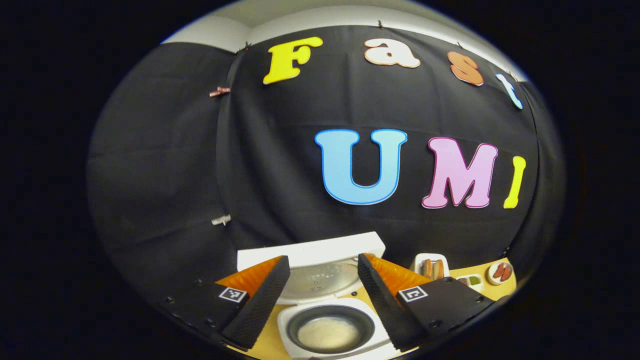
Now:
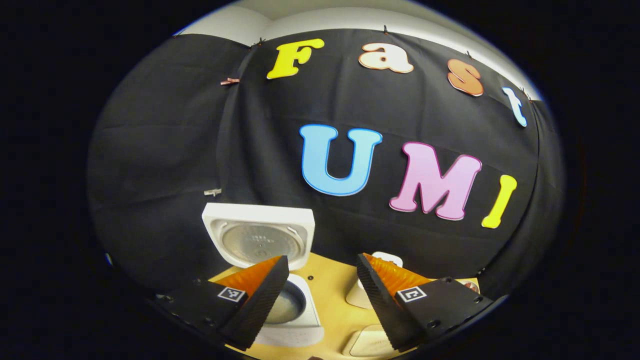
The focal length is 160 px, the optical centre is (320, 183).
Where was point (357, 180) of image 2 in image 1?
[387, 184]
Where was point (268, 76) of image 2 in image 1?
[264, 81]
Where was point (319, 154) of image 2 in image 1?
[342, 162]
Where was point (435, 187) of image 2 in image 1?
[462, 179]
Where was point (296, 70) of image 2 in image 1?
[297, 71]
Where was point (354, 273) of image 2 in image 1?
hidden
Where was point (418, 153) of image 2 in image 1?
[443, 148]
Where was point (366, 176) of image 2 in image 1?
[396, 178]
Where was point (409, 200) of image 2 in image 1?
[440, 196]
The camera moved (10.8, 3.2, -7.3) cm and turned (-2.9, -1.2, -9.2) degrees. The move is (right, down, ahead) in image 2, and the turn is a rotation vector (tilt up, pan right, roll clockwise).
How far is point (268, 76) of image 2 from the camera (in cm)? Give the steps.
In image 1: (264, 81)
Lens distortion: too large to triangulate
Depth ≈ 59.3 cm
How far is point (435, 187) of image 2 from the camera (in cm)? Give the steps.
In image 1: (462, 179)
Lens distortion: too large to triangulate
Depth ≈ 48.6 cm
